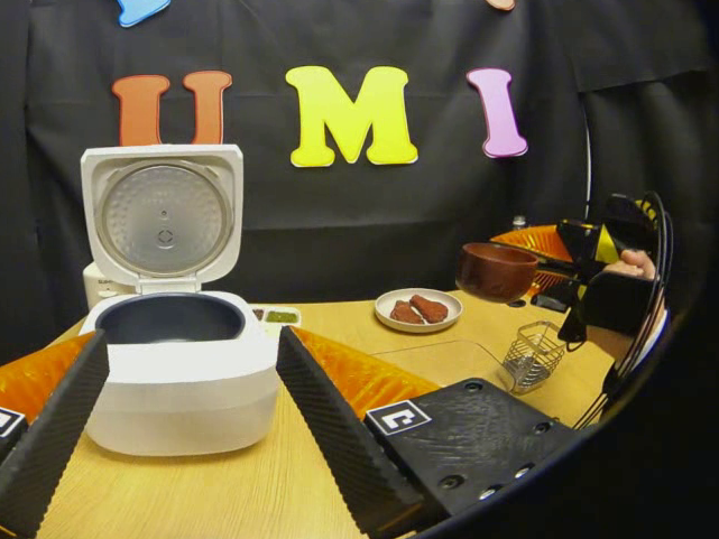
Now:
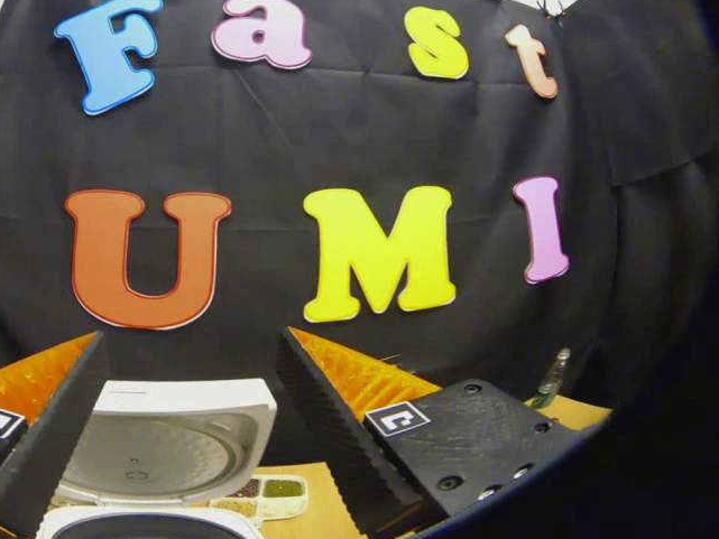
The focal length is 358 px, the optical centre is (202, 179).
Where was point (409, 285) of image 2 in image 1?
[375, 142]
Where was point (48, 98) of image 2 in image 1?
[92, 18]
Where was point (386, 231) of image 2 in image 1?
[352, 98]
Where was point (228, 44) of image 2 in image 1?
out of view
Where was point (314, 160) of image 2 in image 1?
[292, 48]
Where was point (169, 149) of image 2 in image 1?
[186, 46]
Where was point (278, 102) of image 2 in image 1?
[264, 9]
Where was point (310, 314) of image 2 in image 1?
[295, 159]
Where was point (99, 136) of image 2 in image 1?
[132, 40]
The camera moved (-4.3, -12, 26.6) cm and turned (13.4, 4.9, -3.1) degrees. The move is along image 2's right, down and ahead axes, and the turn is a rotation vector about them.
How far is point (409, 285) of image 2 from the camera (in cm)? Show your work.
Match in image 1: (375, 142)
Lens distortion: too large to triangulate
Depth by eye ≈ 56.3 cm
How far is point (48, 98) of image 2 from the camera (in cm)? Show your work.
Match in image 1: (92, 18)
Lens distortion: too large to triangulate
Depth by eye ≈ 70.3 cm
